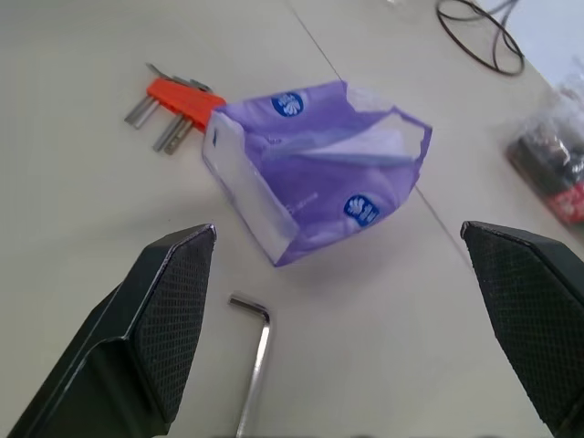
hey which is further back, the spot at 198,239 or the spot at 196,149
spot at 196,149

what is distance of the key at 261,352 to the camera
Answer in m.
0.204

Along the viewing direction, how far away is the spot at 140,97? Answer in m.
0.251

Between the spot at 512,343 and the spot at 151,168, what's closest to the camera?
spot at 512,343

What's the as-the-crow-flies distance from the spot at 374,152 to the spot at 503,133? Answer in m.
0.288

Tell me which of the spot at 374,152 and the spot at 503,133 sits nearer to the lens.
spot at 374,152

